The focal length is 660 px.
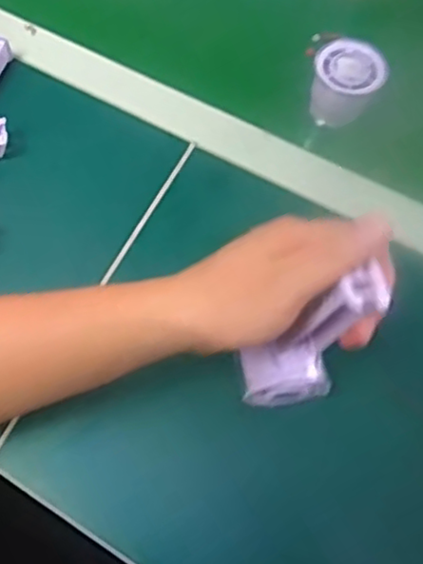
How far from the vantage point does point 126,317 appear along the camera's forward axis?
376mm

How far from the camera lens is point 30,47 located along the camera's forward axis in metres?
0.585

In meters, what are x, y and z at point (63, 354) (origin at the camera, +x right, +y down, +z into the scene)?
(-0.087, 0.041, 0.385)

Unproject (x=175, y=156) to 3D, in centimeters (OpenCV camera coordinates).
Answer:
(-3.1, -10.7, 55.5)

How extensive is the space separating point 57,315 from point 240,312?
0.349 feet

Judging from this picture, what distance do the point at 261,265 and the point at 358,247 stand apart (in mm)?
50

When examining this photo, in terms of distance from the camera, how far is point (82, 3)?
2151mm

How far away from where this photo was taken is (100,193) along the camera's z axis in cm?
53.7

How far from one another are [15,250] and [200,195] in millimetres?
158

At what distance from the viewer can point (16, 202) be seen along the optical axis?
531 mm

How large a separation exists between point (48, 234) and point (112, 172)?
75 millimetres

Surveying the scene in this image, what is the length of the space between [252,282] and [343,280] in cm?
4.8

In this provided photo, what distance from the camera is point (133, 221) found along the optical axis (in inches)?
20.94

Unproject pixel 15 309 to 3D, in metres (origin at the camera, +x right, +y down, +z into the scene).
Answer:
(-0.117, 0.016, 0.389)

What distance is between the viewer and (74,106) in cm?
57.0

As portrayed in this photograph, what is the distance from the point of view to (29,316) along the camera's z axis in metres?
0.384

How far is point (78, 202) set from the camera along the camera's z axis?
53.4 centimetres

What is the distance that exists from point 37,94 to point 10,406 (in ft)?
0.981
